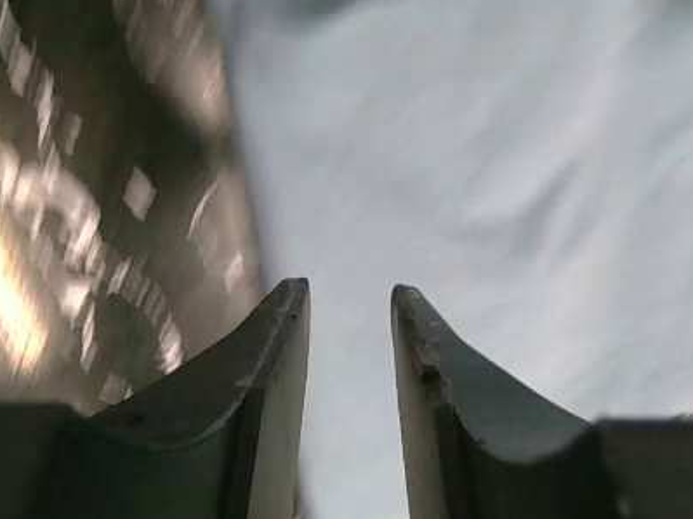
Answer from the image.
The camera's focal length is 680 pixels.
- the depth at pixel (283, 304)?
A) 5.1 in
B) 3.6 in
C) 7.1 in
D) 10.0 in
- A)
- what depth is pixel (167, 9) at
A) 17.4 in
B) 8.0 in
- B)
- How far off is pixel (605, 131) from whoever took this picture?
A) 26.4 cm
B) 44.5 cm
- A)
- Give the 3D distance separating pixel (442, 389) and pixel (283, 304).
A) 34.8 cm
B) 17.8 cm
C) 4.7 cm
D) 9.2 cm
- C)
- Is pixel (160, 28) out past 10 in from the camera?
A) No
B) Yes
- A)
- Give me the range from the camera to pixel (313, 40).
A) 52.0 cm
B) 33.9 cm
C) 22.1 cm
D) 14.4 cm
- C)
